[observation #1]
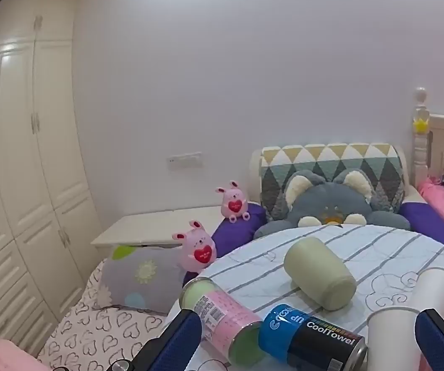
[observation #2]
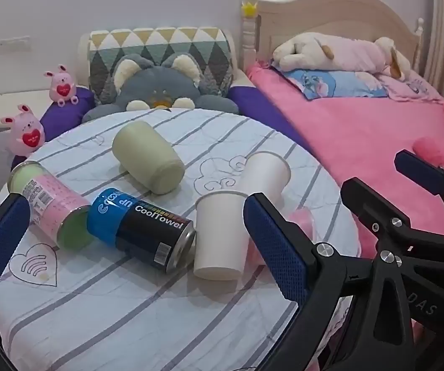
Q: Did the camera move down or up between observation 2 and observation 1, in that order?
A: Up
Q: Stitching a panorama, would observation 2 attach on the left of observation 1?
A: No
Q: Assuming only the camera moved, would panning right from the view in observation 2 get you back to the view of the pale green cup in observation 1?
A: No
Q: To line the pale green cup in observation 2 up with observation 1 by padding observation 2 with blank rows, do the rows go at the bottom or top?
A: Top
